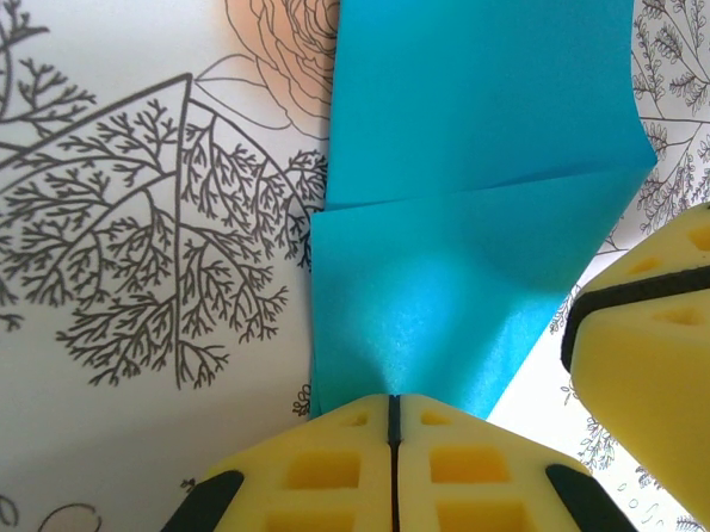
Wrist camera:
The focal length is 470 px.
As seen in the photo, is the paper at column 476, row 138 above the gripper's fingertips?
yes
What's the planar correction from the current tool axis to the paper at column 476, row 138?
1.8 centimeters to the right, then 4.9 centimeters up
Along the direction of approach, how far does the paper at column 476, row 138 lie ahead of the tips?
3.1 centimeters
